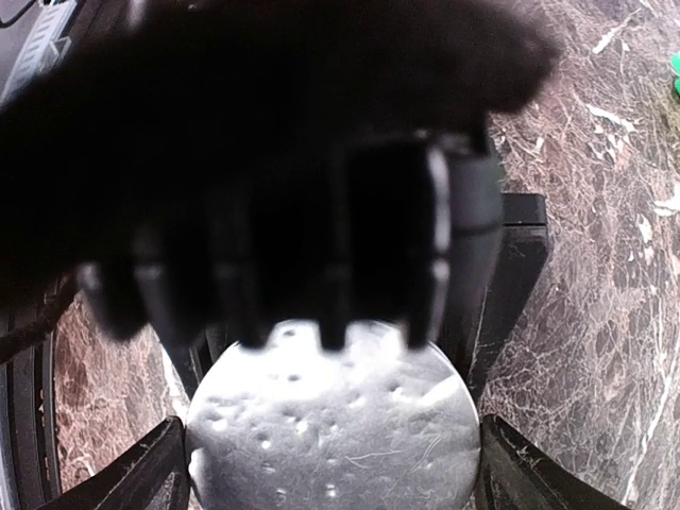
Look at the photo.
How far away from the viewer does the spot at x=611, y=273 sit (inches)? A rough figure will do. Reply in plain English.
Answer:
Seen from the camera, the spot at x=611, y=273 lies at a depth of 6 inches.
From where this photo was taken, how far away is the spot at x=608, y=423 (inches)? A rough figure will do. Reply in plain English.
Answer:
The scene depth at the spot at x=608, y=423 is 5 inches.
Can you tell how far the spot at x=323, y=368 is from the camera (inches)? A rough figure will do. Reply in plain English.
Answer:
In camera coordinates, the spot at x=323, y=368 has a depth of 3 inches.
